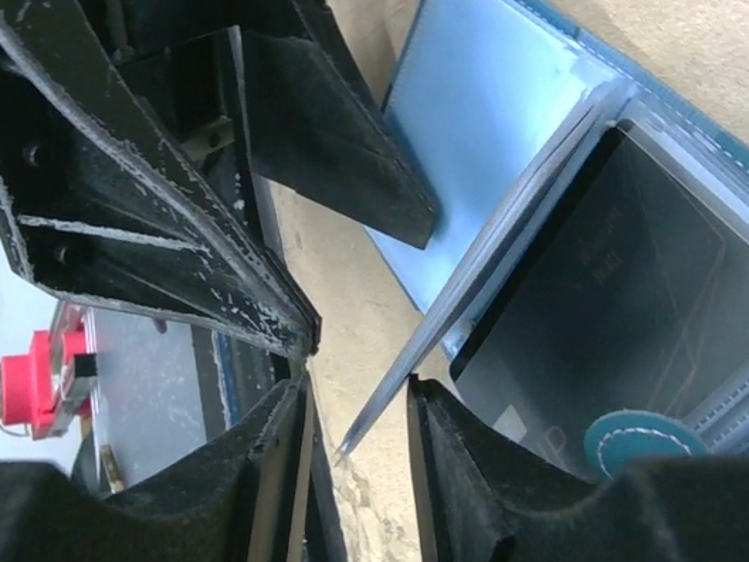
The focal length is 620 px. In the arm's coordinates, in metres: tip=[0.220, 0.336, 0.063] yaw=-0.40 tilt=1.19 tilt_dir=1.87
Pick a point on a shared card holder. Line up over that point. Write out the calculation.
Shared card holder: pixel (685, 300)
Going straight down, the gripper lands at: (507, 384)
Error right in the image ≈ 0.054 m
Error up in the image ≈ 0.025 m
Image right, in the arm's axes = (cos(yaw), sin(yaw)) = (cos(-0.40), sin(-0.40)) = (0.921, -0.389)
Image up, in the arm's axes = (-sin(yaw), cos(yaw)) = (0.389, 0.921)
Move = error right × image right + error up × image up = 0.054 × (0.921, -0.389) + 0.025 × (0.389, 0.921) = (0.059, 0.002) m
New position = tip + move = (0.220, 0.336) + (0.059, 0.002) = (0.279, 0.338) m
Length of the move = √(0.059² + 0.002²) = 0.059 m
Lined up before moving (within 0.02 m)? 0.059 ≥ 0.02, so no
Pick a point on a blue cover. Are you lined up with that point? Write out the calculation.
Blue cover: pixel (471, 115)
Going straight down, the gripper lands at: (507, 384)
Error right in the image ≈ -0.001 m
Error up in the image ≈ 0.075 m
Image right, in the arm's axes = (cos(yaw), sin(yaw)) = (cos(-0.40), sin(-0.40)) = (0.921, -0.389)
Image up, in the arm's axes = (-sin(yaw), cos(yaw)) = (0.389, 0.921)
Move = error right × image right + error up × image up = -0.001 × (0.921, -0.389) + 0.075 × (0.389, 0.921) = (0.028, 0.069) m
New position = tip + move = (0.220, 0.336) + (0.028, 0.069) = (0.248, 0.405) m
Length of the move = √(0.028² + 0.069²) = 0.074 m
Lined up (within 0.02 m)? 0.074 ≥ 0.02, so no
